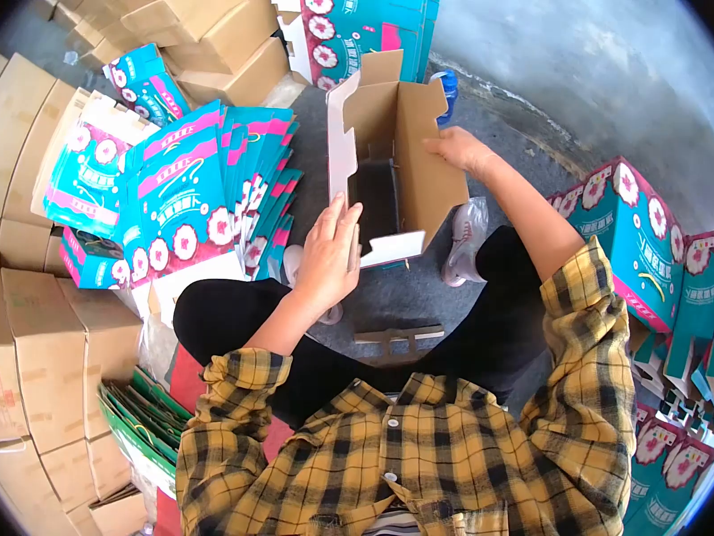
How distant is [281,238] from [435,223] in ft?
1.648

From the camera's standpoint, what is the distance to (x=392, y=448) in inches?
9.32

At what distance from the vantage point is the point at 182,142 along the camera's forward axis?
621 millimetres

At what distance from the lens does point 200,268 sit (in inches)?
24.31

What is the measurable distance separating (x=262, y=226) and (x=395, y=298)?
420 millimetres

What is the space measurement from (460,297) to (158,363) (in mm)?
1149

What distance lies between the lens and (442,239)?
751 mm

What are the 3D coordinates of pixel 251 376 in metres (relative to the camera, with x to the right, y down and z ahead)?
(-0.124, 0.130, 0.290)

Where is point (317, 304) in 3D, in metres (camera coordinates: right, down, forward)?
(-0.048, 0.044, 0.329)

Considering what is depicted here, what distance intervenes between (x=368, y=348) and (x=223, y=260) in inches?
17.80

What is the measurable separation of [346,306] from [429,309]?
0.757 feet

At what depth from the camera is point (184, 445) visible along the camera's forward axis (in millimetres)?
216

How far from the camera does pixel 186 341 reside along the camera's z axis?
33.6 cm

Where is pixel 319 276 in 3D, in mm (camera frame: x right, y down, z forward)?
(-45, 10, 330)

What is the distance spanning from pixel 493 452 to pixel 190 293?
437mm

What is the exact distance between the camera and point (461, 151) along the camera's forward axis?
11.68 inches

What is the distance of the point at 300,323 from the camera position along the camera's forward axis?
0.324m

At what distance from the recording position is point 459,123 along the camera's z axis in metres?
0.783
